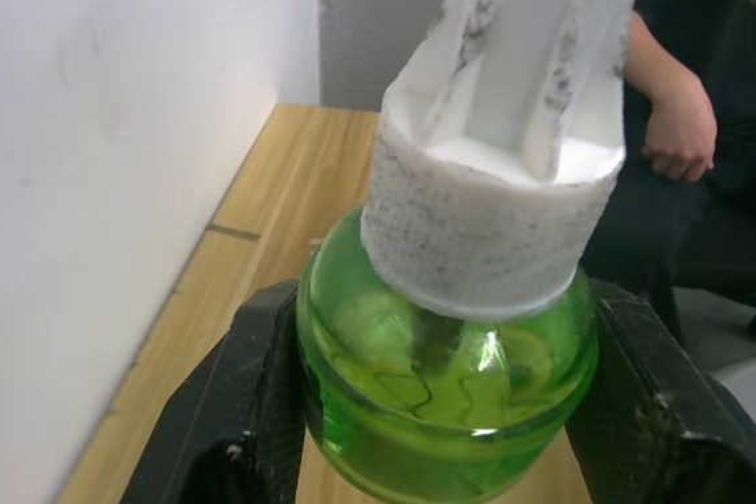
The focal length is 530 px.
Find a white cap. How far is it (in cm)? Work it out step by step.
Location: (500, 144)
Edges: (386, 95), (622, 138)
Span in the image = √((622 - 386)² + (138 - 95)²) = 240 px
Actual span ≈ 2.5 cm
Distance = focal length × actual span / span in the image = 530 × 2.5 / 240 = 5.5 cm
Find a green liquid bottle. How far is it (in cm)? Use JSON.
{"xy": [432, 409], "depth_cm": 6.2}
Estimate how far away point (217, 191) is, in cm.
45.3
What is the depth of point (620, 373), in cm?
6.6
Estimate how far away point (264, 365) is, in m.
0.06
